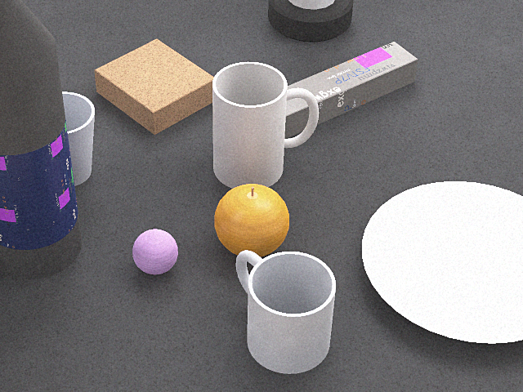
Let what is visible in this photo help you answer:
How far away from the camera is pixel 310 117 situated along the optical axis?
3.612 ft

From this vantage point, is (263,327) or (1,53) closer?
(1,53)

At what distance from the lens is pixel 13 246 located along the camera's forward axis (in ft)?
3.210

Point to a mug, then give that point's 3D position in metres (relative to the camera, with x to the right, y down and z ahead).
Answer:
(253, 127), at (-0.008, -0.067, 1.046)

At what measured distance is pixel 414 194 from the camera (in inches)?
42.39

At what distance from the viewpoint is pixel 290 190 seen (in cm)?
110.5

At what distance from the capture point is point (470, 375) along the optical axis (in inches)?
36.93

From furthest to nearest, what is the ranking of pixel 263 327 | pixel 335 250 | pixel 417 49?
pixel 417 49 > pixel 335 250 > pixel 263 327

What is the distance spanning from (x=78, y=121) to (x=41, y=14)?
284mm

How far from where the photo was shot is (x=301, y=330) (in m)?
0.896

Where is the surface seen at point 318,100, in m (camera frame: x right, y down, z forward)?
(0.062, -0.103, 1.161)

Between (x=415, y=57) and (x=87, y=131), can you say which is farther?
(x=415, y=57)

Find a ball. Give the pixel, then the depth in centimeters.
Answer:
[154,251], 98.7 centimeters

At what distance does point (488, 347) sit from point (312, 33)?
1.592ft

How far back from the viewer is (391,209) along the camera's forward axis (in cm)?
106.1

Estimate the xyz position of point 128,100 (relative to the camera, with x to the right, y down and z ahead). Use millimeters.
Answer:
(-145, -105, 1170)

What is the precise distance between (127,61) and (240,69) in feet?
0.598

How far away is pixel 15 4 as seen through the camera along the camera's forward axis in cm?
84.5

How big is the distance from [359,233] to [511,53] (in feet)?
1.217
